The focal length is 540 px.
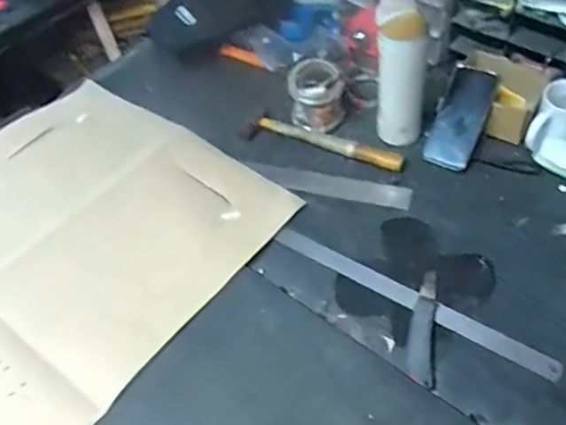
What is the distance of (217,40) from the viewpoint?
3.760ft

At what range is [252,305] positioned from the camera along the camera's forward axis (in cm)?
78.1

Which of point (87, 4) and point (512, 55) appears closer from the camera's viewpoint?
point (512, 55)

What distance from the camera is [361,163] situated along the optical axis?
94.1cm

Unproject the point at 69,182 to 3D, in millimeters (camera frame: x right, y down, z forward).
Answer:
(-376, -53, 989)

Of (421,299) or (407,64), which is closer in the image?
(421,299)

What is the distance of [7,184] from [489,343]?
84.5 cm

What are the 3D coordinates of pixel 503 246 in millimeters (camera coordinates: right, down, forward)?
(338, 53, 816)

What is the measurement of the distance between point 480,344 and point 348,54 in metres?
0.636

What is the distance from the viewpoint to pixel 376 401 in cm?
67.8

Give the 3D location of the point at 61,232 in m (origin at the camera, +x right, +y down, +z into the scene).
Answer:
(-0.342, 0.031, 0.866)

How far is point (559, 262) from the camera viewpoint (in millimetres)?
789

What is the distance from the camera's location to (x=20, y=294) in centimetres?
79.6

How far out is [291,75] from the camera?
3.152ft

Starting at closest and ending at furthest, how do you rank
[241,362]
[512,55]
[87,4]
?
[241,362] → [512,55] → [87,4]

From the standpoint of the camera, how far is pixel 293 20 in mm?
1116

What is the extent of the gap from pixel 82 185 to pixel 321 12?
0.578 metres

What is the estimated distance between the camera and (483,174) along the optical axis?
894 millimetres

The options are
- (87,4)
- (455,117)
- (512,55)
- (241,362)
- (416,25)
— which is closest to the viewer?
(241,362)

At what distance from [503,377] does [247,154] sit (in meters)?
0.564

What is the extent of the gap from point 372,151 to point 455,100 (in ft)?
0.554

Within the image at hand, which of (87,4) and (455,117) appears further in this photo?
(87,4)

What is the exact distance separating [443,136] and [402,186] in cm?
11.1
